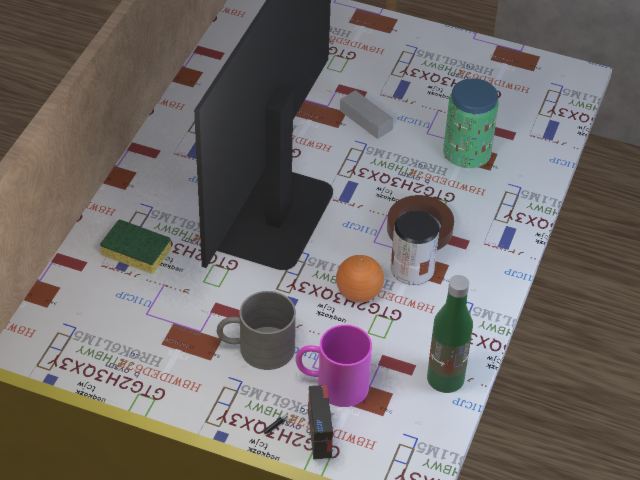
### What is the true 3D distance from the sponge located at 135,246 to the surface at 458,158?
Approx. 0.60m

### Depth check: which is nearer the camera, the box located at 320,422 or the surface at 458,158?
The box located at 320,422

### Can you tell how far the sponge located at 135,246 is from the camera?
Approx. 2.56m

### At what distance from the camera does the bottle located at 451,339 appear?
Approx. 2.31m

### Work out how far the monitor located at 261,138 is from the camera's viewpoint.
Approx. 2.46m

